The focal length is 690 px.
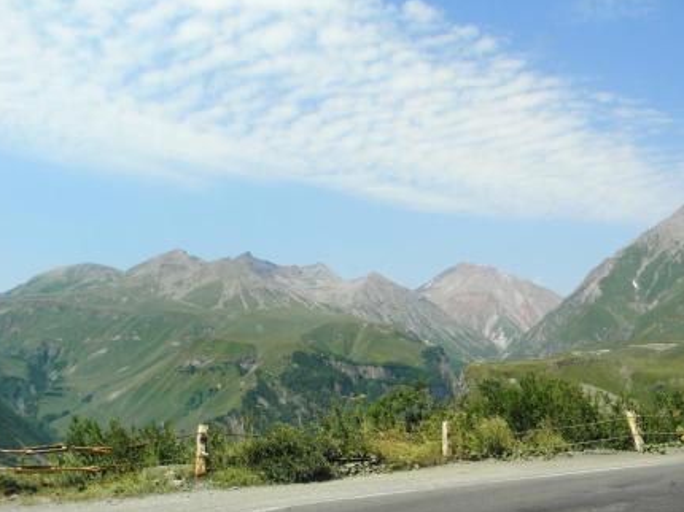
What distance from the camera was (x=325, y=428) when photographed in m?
20.7

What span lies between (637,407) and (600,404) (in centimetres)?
139

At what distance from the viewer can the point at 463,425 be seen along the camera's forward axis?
22519mm

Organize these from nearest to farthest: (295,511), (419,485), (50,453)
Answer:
(295,511) → (419,485) → (50,453)

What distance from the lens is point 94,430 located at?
776 inches

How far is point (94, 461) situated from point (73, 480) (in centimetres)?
129

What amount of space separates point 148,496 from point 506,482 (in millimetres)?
7764

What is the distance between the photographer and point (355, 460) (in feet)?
63.9

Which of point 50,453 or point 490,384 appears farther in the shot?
point 490,384

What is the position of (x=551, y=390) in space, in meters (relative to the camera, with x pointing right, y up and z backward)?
(7.46, -4.81, -24.05)

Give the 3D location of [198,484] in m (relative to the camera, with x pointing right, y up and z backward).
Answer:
(-3.44, -5.47, -16.25)

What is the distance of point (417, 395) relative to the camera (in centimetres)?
2542

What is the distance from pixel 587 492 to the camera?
1247 cm

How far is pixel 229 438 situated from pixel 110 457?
3.29 meters

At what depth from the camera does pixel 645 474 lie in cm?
1495

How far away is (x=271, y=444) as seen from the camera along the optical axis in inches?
694

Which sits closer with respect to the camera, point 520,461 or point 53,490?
point 53,490

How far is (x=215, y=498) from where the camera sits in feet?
45.8

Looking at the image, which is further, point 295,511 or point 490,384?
point 490,384

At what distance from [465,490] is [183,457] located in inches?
384

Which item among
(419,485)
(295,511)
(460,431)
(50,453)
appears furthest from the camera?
(460,431)

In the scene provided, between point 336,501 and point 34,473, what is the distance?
826 centimetres

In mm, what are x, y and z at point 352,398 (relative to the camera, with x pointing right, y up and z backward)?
(373, -5092, -24188)
